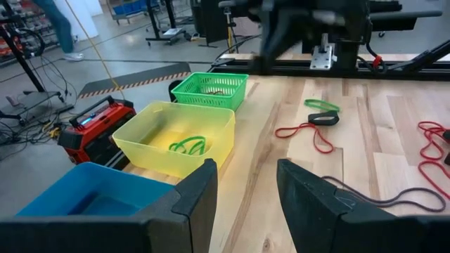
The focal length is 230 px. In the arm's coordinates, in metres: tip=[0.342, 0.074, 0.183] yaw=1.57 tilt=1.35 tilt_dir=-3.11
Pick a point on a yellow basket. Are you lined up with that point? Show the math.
Yellow basket: at (167, 122)
Going straight down, the gripper lands: below the picture
Gap right in the picture ~ -0.155 m
Gap up in the picture ~ 0.325 m
Picture right, in the arm's axes = (cos(yaw), sin(yaw)) = (cos(1.57), sin(1.57)) = (0.001, 1.000)
Picture up, in the arm's axes = (-sin(yaw), cos(yaw)) = (-1.000, 0.001)
Move = gap right * picture right + gap up * picture up = -0.155 * (0.001, 1.000) + 0.325 * (-1.000, 0.001) = (-0.325, -0.155) m
Goal = tip + move = (0.342, 0.074) + (-0.325, -0.155) = (0.017, -0.081) m
Length of the move = sqrt((-0.325)**2 + (-0.155)**2) = 0.360 m
Lined up (within 0.02 m)? 0.360 >= 0.02, so no
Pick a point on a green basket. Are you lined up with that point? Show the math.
Green basket: at (216, 97)
Going straight down, the gripper lands: below the picture
Gap right in the picture ~ -0.049 m
Gap up in the picture ~ 0.349 m
Picture right, in the arm's axes = (cos(yaw), sin(yaw)) = (cos(1.57), sin(1.57)) = (0.001, 1.000)
Picture up, in the arm's axes = (-sin(yaw), cos(yaw)) = (-1.000, 0.001)
Move = gap right * picture right + gap up * picture up = -0.049 * (0.001, 1.000) + 0.349 * (-1.000, 0.001) = (-0.349, -0.049) m
Goal = tip + move = (0.342, 0.074) + (-0.349, -0.049) = (-0.007, 0.025) m
Length of the move = sqrt((-0.349)**2 + (-0.049)**2) = 0.352 m
Lined up (within 0.02 m)? 0.352 >= 0.02, so no
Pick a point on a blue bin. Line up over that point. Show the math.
Blue bin: at (95, 190)
Going straight down, the gripper lands: below the picture
Gap right in the picture ~ -0.234 m
Gap up in the picture ~ 0.158 m
Picture right, in the arm's axes = (cos(yaw), sin(yaw)) = (cos(1.57), sin(1.57)) = (0.001, 1.000)
Picture up, in the arm's axes = (-sin(yaw), cos(yaw)) = (-1.000, 0.001)
Move = gap right * picture right + gap up * picture up = -0.234 * (0.001, 1.000) + 0.158 * (-1.000, 0.001) = (-0.158, -0.234) m
Goal = tip + move = (0.342, 0.074) + (-0.158, -0.234) = (0.184, -0.160) m
Length of the move = sqrt((-0.158)**2 + (-0.234)**2) = 0.282 m
Already lined up (within 0.02 m)? 0.282 >= 0.02, so no
